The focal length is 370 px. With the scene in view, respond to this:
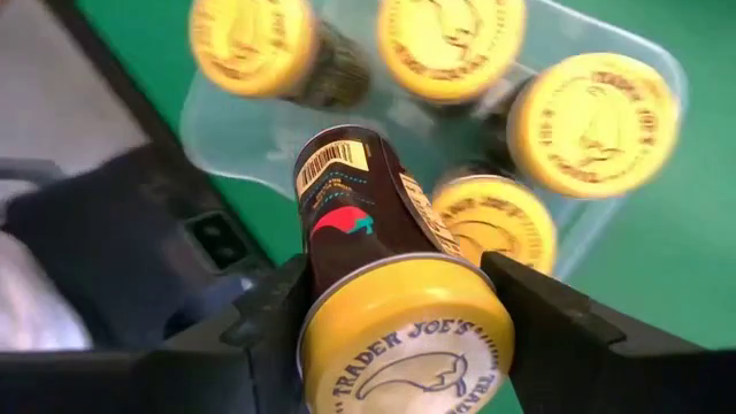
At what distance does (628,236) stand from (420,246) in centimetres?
20.5

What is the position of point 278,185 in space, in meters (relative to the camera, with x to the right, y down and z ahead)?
(-0.064, -0.015, 0.275)

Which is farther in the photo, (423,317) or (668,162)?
(668,162)

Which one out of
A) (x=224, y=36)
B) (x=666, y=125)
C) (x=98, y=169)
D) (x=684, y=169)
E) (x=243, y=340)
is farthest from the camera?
(x=98, y=169)

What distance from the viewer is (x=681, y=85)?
0.204 meters

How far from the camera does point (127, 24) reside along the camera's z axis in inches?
11.18

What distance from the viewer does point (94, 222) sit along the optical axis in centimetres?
28.2

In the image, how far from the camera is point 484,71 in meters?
0.125

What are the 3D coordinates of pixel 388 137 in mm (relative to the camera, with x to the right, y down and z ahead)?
(15, -45, 248)

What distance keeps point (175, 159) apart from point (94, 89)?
95 mm

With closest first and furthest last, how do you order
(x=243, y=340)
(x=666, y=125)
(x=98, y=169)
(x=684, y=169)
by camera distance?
(x=243, y=340) → (x=666, y=125) → (x=684, y=169) → (x=98, y=169)

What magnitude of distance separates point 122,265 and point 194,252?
8.1 centimetres

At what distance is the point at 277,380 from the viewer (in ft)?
0.230

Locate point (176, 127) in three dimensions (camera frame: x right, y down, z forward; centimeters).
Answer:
(-14.6, -6.1, 28.6)

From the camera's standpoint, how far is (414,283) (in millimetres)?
73

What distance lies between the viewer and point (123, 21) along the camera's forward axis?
0.284 metres

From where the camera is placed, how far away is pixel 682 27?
199mm

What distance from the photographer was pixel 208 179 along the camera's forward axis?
0.287m

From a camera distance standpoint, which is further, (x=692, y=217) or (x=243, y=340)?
(x=692, y=217)

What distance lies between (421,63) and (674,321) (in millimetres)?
233

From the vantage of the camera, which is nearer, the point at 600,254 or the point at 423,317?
the point at 423,317

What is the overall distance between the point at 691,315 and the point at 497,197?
19.0 cm

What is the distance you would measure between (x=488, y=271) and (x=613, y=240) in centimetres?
18.1
